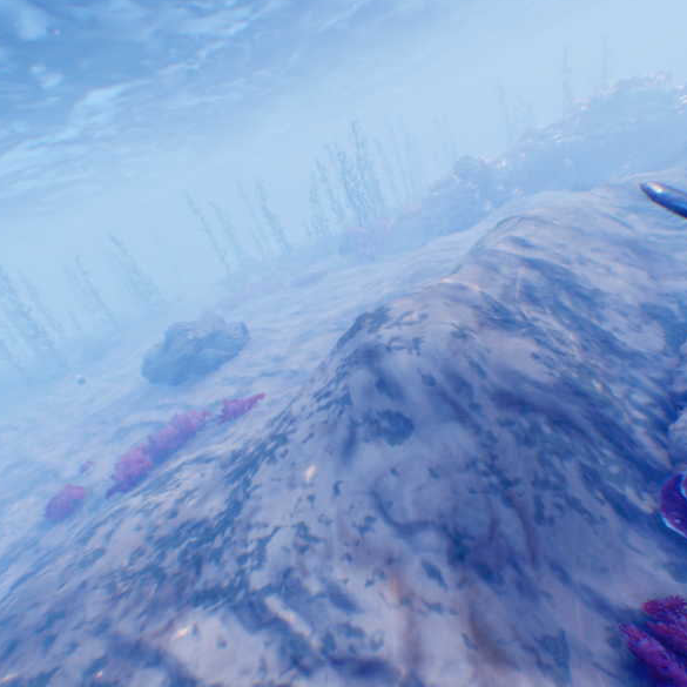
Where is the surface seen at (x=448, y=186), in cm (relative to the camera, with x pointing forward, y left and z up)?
(2547, -705, 1058)

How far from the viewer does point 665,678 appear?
3247 millimetres

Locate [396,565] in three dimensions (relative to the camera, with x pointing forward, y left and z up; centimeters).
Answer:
(406, -58, -243)

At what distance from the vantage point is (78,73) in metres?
15.7

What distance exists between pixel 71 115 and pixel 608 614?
26943 mm

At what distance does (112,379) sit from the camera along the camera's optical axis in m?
21.3

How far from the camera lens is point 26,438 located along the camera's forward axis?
57.6 ft

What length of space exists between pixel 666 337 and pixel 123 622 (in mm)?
9172

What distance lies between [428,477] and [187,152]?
1706 inches

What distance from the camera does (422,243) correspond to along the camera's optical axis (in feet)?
73.3

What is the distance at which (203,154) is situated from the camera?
43083 millimetres

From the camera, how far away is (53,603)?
5.21 metres

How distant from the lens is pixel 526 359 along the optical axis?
17.5ft

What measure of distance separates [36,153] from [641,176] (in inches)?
1186

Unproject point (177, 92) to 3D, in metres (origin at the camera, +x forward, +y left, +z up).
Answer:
(21.91, 9.52, 14.42)

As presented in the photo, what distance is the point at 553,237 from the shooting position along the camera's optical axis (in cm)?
776

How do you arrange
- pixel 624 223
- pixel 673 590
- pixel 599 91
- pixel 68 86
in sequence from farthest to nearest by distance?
pixel 599 91 → pixel 68 86 → pixel 624 223 → pixel 673 590

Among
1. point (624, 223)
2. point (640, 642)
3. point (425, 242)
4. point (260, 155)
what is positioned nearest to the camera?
point (640, 642)

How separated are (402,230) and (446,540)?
23.3 metres

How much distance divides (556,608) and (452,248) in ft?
49.6

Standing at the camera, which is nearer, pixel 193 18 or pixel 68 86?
pixel 193 18

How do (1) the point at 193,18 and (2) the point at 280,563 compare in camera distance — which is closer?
(2) the point at 280,563

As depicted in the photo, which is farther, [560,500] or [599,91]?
[599,91]
